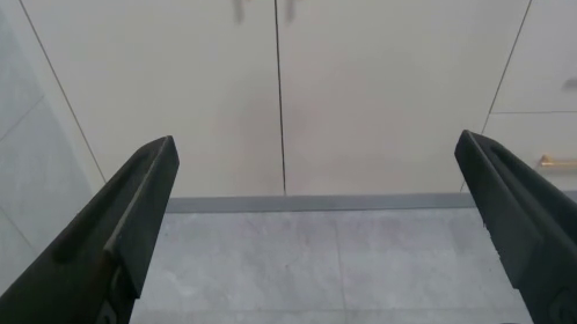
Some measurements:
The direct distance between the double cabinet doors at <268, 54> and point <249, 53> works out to 33 millimetres.
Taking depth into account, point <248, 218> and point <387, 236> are 366 millimetres apart.
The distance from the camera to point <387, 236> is 961 millimetres.
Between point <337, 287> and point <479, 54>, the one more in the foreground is point <479, 54>.
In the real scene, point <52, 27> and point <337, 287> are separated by 760 millimetres, point to point.
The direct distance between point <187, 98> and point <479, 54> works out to 548 millimetres.
